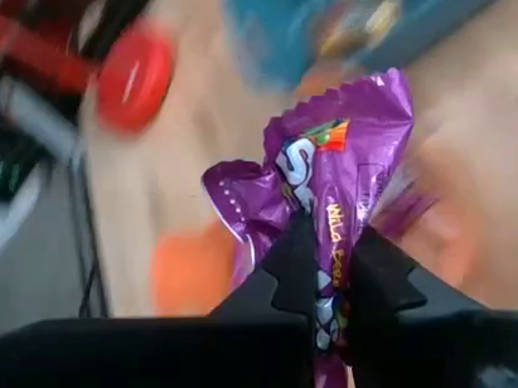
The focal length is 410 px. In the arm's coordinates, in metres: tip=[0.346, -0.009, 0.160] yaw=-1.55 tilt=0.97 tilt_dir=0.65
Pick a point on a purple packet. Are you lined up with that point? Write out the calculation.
Purple packet: pixel (335, 141)
Where the gripper would land if it went straight down: (503, 275)
Error right in the image ≈ 0.014 m (as if seen from straight overhead; perspective puts the point's pixel left of the landing spot)
Error up in the image ≈ 0.017 m
Image right, in the arm's axes = (cos(yaw), sin(yaw)) = (cos(-1.55), sin(-1.55)) = (0.021, -1.000)
Image up, in the arm's axes = (-sin(yaw), cos(yaw)) = (1.000, 0.021)
Move = error right × image right + error up × image up = 0.014 × (0.021, -1.000) + 0.017 × (1.000, 0.021) = (0.017, -0.014) m
Goal = tip + move = (0.346, -0.009) + (0.017, -0.014) = (0.363, -0.023) m
Length of the move = √(0.017² + (-0.014)²) = 0.022 m
Lined up (within 0.02 m)? 0.022 ≥ 0.02, so no
